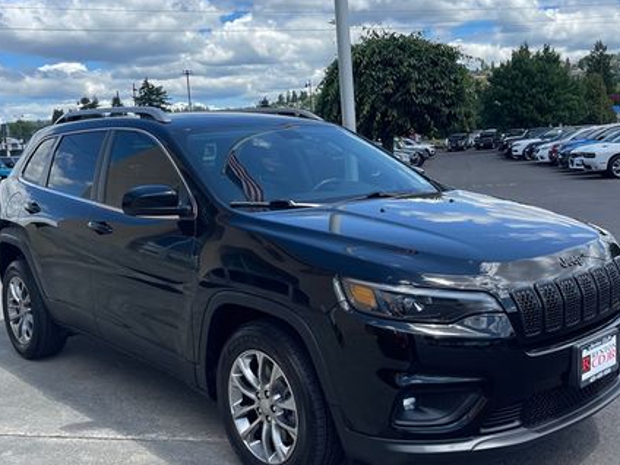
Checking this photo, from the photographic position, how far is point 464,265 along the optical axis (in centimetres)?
296

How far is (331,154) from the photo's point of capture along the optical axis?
4552mm

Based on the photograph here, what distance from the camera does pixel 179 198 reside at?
386 cm

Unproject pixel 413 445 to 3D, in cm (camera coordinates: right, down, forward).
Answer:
(42, 87, 290)

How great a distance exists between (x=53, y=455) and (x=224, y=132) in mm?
2082

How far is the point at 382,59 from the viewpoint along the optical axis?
31523 mm

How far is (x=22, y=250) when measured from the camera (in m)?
5.50

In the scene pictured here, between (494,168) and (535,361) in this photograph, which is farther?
(494,168)

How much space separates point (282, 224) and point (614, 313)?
167 centimetres

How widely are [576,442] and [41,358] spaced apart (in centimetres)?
404

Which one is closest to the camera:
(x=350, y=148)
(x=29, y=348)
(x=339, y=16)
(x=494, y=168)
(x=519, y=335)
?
(x=519, y=335)

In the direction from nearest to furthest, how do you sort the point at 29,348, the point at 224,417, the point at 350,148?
1. the point at 224,417
2. the point at 350,148
3. the point at 29,348

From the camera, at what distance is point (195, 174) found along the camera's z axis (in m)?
3.90

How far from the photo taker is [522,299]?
2.95 meters

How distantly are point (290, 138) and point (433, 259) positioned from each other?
180 centimetres

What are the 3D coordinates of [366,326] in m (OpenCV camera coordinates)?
(0.23, 0.38, 2.88)

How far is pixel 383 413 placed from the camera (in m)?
2.90

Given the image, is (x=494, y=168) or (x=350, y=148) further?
(x=494, y=168)

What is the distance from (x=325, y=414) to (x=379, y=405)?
0.35 meters

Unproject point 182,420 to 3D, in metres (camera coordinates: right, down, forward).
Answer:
(-0.78, 1.15, 4.35)

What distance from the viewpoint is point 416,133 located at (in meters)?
33.8

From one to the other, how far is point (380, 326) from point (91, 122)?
307cm

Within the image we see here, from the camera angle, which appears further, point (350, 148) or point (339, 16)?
point (339, 16)
